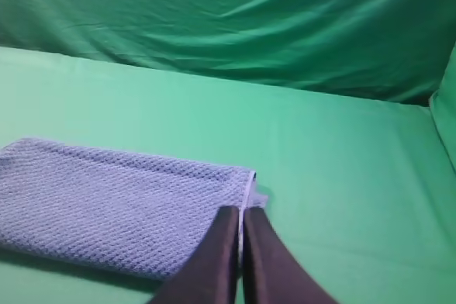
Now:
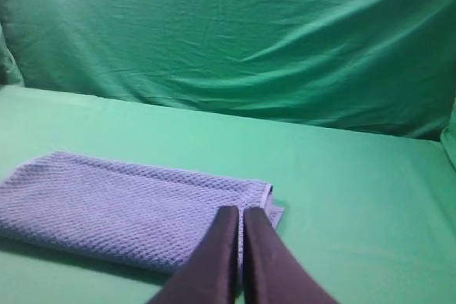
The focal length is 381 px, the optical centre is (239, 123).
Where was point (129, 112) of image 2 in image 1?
[98, 74]
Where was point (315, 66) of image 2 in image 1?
[301, 24]
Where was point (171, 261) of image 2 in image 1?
[153, 270]
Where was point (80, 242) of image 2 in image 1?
[57, 249]
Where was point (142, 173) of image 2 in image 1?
[117, 161]
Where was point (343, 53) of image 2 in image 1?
[332, 11]
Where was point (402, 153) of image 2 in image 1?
[388, 121]
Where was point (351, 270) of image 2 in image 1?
[335, 265]
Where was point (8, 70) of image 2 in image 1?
out of view
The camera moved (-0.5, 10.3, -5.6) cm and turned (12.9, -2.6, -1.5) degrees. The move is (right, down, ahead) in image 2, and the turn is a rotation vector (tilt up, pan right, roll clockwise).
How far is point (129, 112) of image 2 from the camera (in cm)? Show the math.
Match in image 1: (98, 74)
Lens distortion: small
Without the rotation = (98, 74) rotated by (-12.9, 2.6, 1.5) degrees = (118, 157)
Shift in y = 157 - 112 = 45 px
Pixels from centre = 157 - 123 = 34 px
Depth = (focal length · move down - pixels from centre · move ahead) / shift = (381 · 10.3 - 34 · (-5.6)) / 45 = (3924.3 - (-190.4)) / 45 = 4114.7 / 45 = 91.4 cm
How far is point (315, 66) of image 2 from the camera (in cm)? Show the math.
Match in image 1: (301, 24)
Lens distortion: small
Without the rotation = (301, 24) rotated by (-12.9, 2.6, 1.5) degrees = (318, 113)
Shift in y = 113 - 66 = 47 px
Pixels from centre = 113 - 123 = -10 px
Depth = (focal length · move down - pixels from centre · move ahead) / shift = (381 · 10.3 - (-10) · (-5.6)) / 47 = (3924.3 - 56) / 47 = 3868.3 / 47 = 82.3 cm
